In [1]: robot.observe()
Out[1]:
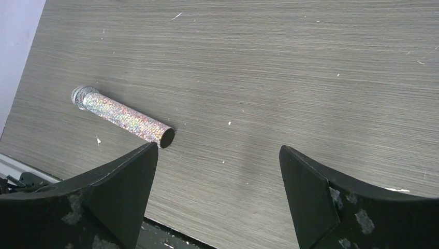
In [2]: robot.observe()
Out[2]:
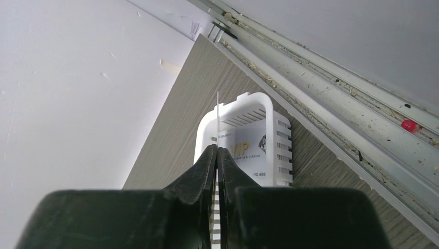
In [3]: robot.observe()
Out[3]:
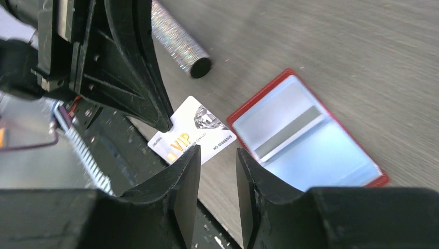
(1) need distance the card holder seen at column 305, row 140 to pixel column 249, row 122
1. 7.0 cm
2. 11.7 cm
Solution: 1
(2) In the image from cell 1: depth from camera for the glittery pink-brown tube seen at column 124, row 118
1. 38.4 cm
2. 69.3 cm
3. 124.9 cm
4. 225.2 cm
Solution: 1
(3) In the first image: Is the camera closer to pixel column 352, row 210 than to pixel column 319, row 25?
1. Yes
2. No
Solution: 1
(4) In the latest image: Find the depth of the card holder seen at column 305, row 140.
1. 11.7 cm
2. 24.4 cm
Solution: 2
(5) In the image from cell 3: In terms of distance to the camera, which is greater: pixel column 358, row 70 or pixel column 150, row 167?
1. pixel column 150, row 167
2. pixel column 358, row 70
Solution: 1
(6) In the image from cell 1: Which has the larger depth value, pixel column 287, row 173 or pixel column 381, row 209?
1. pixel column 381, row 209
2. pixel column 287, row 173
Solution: 2
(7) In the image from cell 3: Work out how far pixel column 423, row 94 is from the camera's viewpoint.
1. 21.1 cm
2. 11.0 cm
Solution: 1
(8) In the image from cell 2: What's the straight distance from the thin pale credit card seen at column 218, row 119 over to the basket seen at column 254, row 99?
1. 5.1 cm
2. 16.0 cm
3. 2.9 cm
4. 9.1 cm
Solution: 1
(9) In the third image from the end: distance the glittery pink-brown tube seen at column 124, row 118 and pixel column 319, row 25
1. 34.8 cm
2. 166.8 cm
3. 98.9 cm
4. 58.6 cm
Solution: 1
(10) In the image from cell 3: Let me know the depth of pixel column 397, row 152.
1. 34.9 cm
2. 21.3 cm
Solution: 2
